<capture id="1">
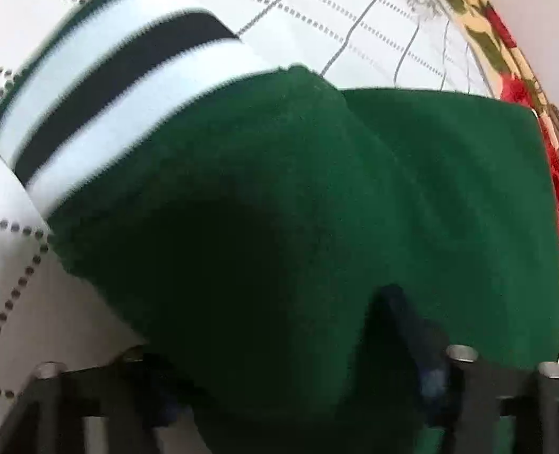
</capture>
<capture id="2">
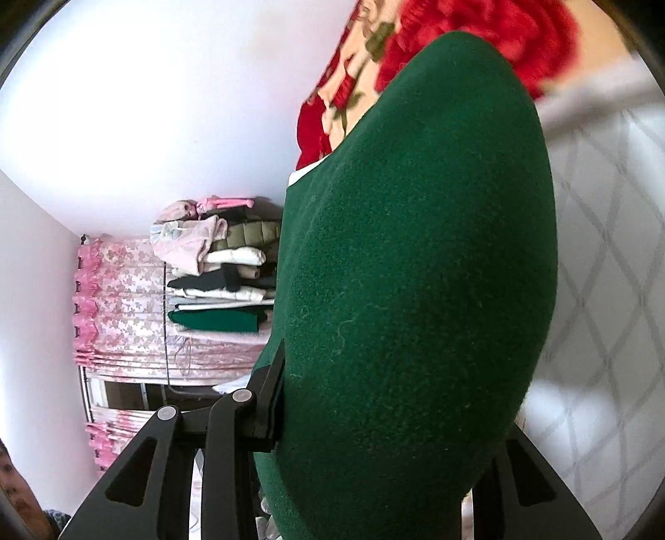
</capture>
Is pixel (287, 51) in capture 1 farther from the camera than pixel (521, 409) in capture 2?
No.
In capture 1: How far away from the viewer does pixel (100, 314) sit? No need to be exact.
87 millimeters.
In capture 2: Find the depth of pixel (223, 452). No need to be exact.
56 millimeters.
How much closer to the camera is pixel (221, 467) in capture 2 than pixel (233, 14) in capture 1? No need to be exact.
96 millimeters.
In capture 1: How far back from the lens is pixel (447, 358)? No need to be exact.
66 millimeters.
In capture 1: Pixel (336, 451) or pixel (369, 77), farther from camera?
Pixel (369, 77).
